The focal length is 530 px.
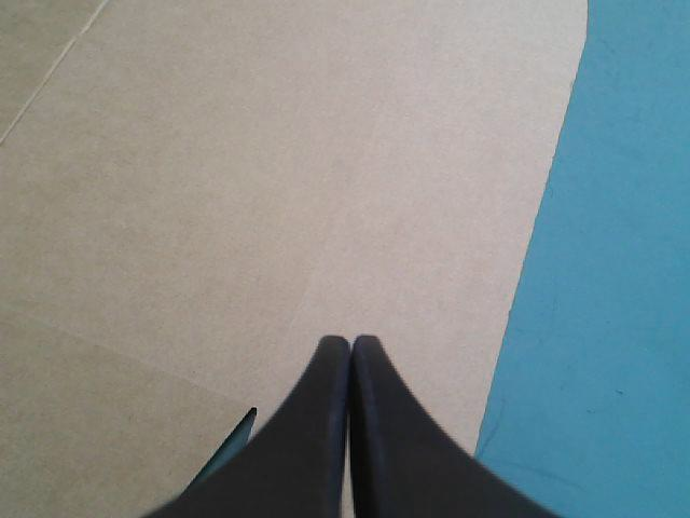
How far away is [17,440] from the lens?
24.0 centimetres

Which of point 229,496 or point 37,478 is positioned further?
point 37,478

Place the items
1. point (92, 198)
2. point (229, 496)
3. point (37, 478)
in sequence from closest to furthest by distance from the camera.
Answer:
point (229, 496) → point (37, 478) → point (92, 198)

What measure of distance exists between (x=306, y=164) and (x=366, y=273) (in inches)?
2.75

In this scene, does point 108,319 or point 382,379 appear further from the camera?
point 108,319

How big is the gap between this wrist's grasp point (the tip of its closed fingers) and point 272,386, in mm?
141

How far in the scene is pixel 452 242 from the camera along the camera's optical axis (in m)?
0.282

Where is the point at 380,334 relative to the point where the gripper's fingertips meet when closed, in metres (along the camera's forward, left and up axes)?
(0.141, -0.017, -0.017)

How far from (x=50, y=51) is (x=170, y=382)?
0.207m

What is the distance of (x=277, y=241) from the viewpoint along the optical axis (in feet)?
0.913

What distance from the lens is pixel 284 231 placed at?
0.280m

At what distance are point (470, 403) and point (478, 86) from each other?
0.179 metres

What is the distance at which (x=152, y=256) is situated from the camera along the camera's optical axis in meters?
0.273

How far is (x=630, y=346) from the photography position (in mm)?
266

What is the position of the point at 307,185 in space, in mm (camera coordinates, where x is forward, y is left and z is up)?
(290, 20, 27)

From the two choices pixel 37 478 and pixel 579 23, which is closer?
pixel 37 478

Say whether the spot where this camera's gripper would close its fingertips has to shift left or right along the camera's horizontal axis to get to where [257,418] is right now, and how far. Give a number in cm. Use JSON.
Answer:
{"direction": "left", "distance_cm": 4.1}

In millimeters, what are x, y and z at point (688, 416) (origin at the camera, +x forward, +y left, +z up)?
(255, -164, -87)

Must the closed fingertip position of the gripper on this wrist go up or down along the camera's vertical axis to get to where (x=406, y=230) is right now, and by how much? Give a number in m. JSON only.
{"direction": "up", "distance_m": 0.034}

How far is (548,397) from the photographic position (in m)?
0.256

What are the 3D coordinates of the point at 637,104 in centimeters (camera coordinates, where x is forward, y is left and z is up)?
(31.6, -17.3, 7.6)

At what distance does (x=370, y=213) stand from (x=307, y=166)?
0.143 feet

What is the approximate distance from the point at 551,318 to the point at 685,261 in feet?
0.266

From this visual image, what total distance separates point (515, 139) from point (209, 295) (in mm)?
189

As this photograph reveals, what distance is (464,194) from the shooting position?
0.956 feet

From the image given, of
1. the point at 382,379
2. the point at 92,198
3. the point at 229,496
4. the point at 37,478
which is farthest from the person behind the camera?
the point at 92,198

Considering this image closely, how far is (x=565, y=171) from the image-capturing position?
0.980 feet
